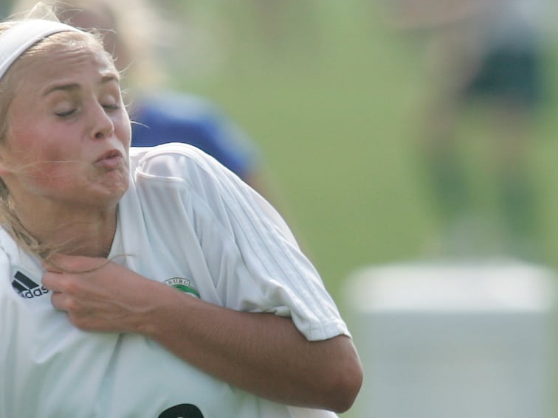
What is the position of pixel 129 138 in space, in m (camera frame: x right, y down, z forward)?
(-0.28, -0.13, 5.58)

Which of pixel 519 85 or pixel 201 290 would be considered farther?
pixel 519 85

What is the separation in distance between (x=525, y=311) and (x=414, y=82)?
31.1m

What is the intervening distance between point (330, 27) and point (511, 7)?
3063 centimetres

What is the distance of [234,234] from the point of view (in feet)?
18.6

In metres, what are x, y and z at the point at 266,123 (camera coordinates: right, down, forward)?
(-0.15, -1.03, 36.21)

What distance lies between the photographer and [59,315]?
18.1 ft

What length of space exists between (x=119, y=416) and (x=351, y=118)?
3282cm

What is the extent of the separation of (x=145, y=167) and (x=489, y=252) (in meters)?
17.6

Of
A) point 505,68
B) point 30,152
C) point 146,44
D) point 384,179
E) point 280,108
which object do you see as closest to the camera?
point 30,152

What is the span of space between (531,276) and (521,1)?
1079 cm

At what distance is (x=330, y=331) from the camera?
5.52 m

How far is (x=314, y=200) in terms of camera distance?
28556mm

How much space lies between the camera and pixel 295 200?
2845 cm

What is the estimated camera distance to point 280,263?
5.62 m

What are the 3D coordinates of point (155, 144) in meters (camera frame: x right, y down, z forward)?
(-0.39, -0.20, 9.42)

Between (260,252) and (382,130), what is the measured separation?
102 feet

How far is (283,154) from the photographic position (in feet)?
108

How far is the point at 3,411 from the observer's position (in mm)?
5488

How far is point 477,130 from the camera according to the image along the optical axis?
970 inches

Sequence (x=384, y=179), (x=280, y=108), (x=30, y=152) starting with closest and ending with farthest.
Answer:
(x=30, y=152) < (x=384, y=179) < (x=280, y=108)

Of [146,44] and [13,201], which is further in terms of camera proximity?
[146,44]

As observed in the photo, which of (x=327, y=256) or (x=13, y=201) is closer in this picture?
(x=13, y=201)
